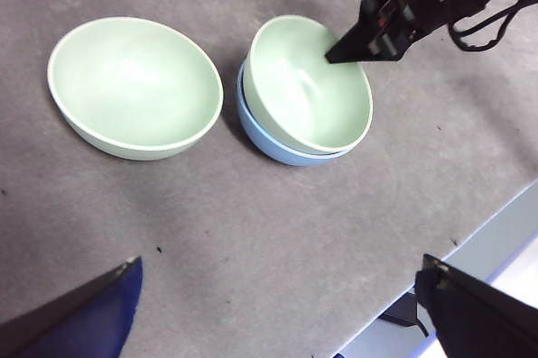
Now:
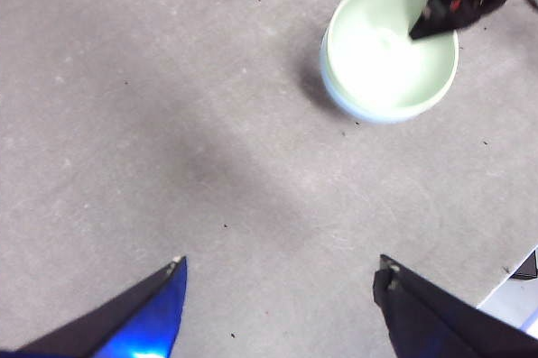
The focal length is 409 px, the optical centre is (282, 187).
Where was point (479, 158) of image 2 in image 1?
[434, 139]
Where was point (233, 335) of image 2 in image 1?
[159, 250]
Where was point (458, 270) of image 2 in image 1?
[411, 233]
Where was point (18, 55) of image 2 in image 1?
out of view
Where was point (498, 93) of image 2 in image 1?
[451, 92]
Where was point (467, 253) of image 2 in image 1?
[420, 219]
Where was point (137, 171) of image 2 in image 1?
hidden
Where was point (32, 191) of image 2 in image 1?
out of view
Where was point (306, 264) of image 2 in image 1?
[260, 191]
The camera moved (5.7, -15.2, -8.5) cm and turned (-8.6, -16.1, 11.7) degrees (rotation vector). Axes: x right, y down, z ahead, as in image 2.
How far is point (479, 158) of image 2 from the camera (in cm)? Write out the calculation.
Same point in image 1: (434, 139)
Lens distortion: small
Corrected for the turn = (434, 139) rotated by (8.6, 16.1, -11.7) degrees = (570, 12)
Disparity in y = 12 - 158 = -146 px
Pixels from centre = 12 - 187 = -175 px
Depth = (focal length · move down - pixels from centre · move ahead) / disparity = (409 · (-15.2) - (-175) · (-8.5)) / (-146) = (-6216.8 - 1487.5) / (-146) = -7704.3 / (-146) = 52.8 cm
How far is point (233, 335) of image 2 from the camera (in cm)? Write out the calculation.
Same point in image 1: (159, 250)
Lens distortion: small
Corrected for the turn = (159, 250) rotated by (8.6, 16.1, -11.7) degrees = (286, 198)
Disparity in y = 198 - 335 = -137 px
Pixels from centre = 198 - 187 = 11 px
Depth = (focal length · move down - pixels from centre · move ahead) / disparity = (409 · (-15.2) - 11 · (-8.5)) / (-137) = (-6216.8 - (-93.5)) / (-137) = -6123.3 / (-137) = 44.7 cm
